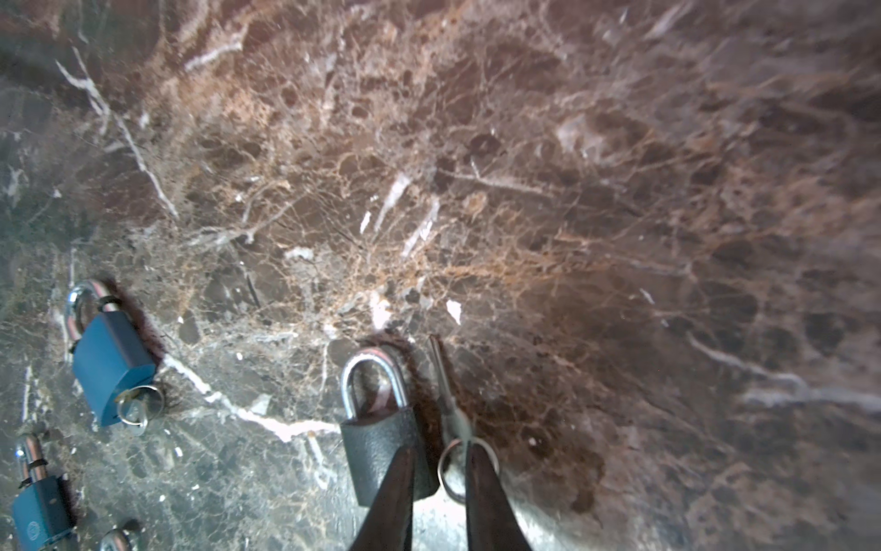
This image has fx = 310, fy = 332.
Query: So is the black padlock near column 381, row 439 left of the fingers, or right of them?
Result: left
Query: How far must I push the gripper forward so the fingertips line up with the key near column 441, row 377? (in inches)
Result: 0.9 in
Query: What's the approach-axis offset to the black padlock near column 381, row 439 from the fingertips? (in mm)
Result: 11 mm
